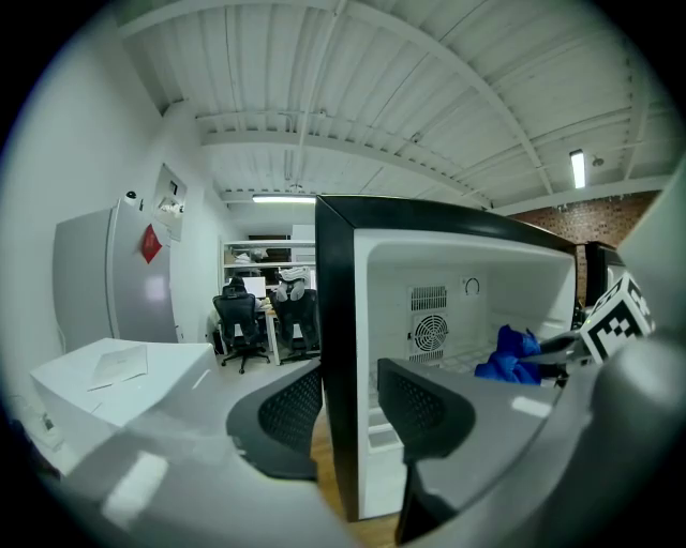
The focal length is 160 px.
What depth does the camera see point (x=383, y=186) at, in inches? Its depth is about 115.6 inches.
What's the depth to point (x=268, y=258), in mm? Roughly 3574 millimetres from the viewpoint.
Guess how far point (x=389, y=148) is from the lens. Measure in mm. Looks like 1855 millimetres.
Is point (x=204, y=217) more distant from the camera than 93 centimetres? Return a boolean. True
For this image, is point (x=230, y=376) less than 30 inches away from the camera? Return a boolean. False
